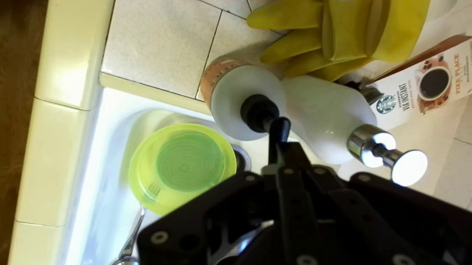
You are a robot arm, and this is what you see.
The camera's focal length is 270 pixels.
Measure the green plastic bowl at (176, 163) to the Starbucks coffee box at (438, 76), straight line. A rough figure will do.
0.42 m

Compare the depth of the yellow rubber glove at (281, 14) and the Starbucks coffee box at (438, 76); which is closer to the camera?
The yellow rubber glove

